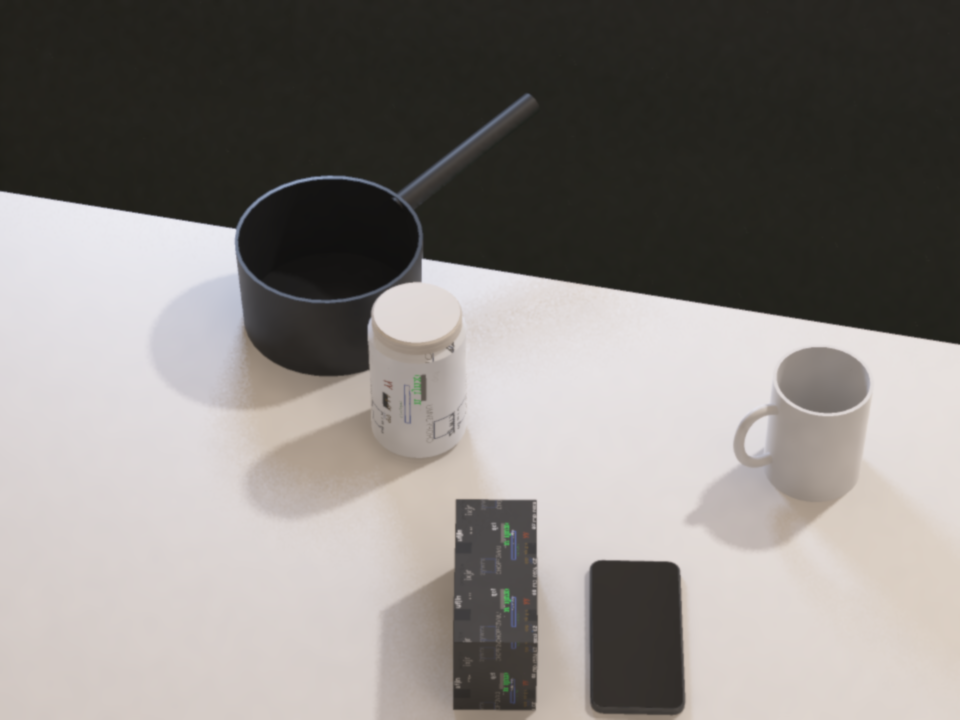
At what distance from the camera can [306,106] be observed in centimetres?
280.2

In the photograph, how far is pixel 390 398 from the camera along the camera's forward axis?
7.424ft

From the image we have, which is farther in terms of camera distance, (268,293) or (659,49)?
(659,49)

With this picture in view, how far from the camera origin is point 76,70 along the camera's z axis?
284.2 centimetres

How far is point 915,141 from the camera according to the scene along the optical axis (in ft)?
8.691

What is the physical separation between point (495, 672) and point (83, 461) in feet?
1.491

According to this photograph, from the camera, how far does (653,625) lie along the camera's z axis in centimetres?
217.0

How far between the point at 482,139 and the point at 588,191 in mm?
366

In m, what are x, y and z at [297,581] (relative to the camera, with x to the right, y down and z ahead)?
(-0.154, 0.186, 2.213)

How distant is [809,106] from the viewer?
2.649 meters

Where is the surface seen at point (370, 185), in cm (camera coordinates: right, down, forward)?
(-10.1, -16.1, 242.9)

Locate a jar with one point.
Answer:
[417,370]

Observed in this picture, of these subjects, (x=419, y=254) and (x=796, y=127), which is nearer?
(x=419, y=254)

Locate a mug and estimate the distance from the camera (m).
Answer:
[810, 439], 2.225 m

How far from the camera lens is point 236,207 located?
2.930 m

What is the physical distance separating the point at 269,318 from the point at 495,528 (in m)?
0.342

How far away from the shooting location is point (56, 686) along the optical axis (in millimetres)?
2133

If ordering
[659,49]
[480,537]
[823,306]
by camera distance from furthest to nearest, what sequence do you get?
[823,306]
[659,49]
[480,537]

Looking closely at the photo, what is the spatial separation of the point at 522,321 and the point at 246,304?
0.843 ft
